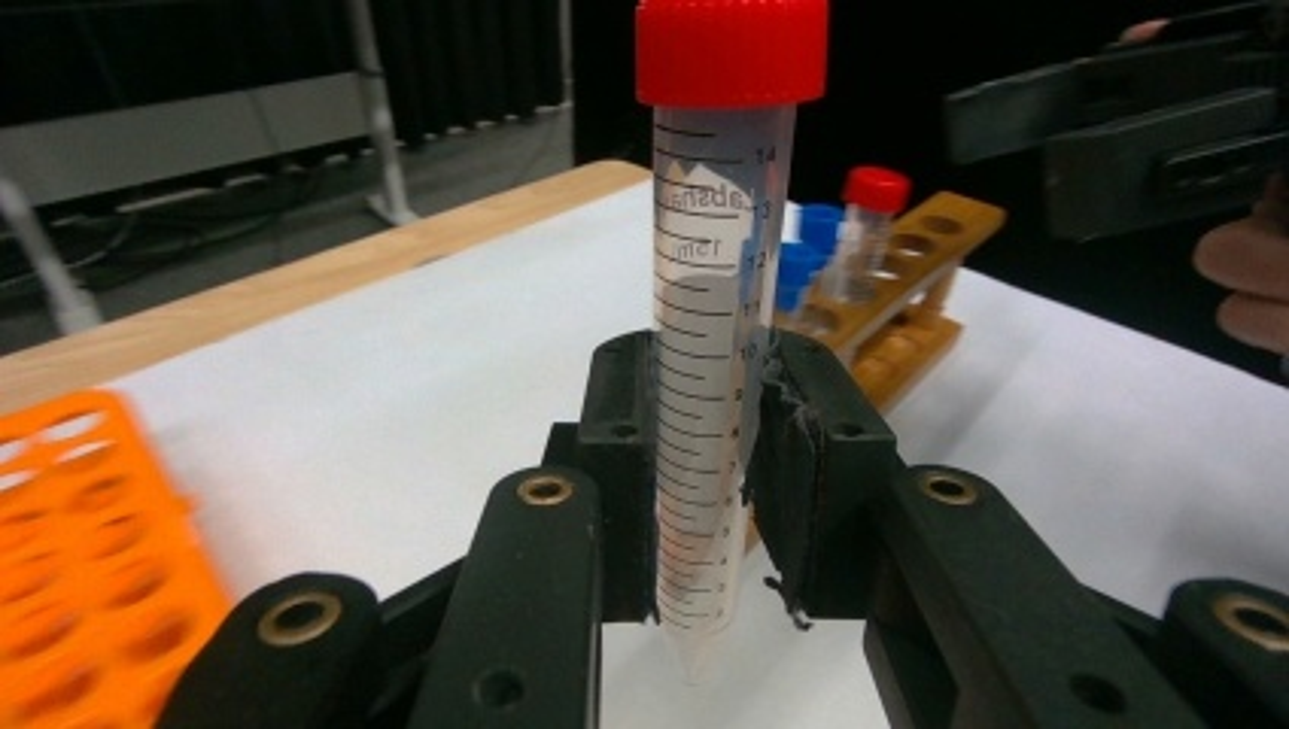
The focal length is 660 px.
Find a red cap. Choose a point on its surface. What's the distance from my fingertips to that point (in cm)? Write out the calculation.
Where the fingertips would meet: pixel (700, 409), depth ~ 11.4 cm
Red cap: pixel (731, 53), depth ~ 5.9 cm
Ahead = object depth - fingertip depth = 5.9 - 11.4 = -5.5 cm
Right of the fingertips ~ -0.2 cm
Down from the fingertips ~ -3.6 cm
Straight-line distance = sqrt(ahead**2 + right**2 + down**2) = sqrt((-5.5)**2 + (-0.2)**2 + (-3.6)**2) = 6.6 cm
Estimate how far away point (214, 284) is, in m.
1.542
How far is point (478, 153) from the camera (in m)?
2.253
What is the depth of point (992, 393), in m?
0.356
